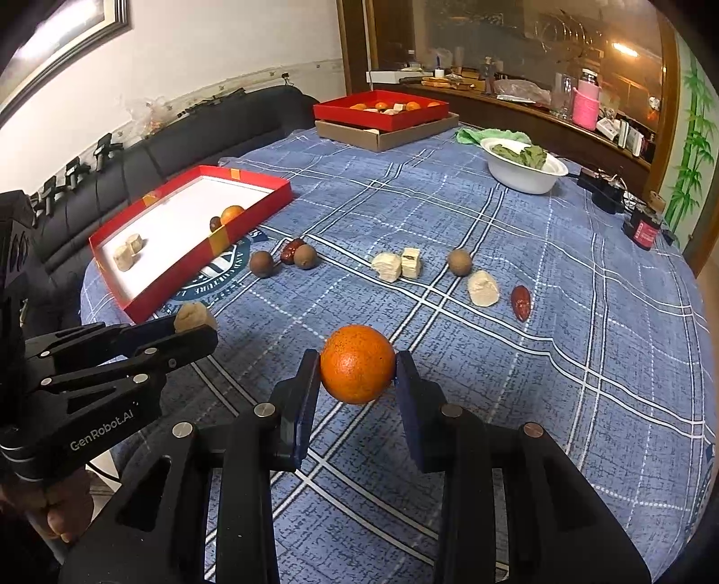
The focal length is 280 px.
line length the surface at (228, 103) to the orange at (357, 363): 148.2 centimeters
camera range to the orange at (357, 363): 10.3 centimeters
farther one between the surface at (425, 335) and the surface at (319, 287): the surface at (319, 287)
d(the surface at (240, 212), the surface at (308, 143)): 33.4 centimeters
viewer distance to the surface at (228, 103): 102.5 centimeters
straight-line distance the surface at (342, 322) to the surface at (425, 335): 6.4 centimeters
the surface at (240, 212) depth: 29.9 centimeters
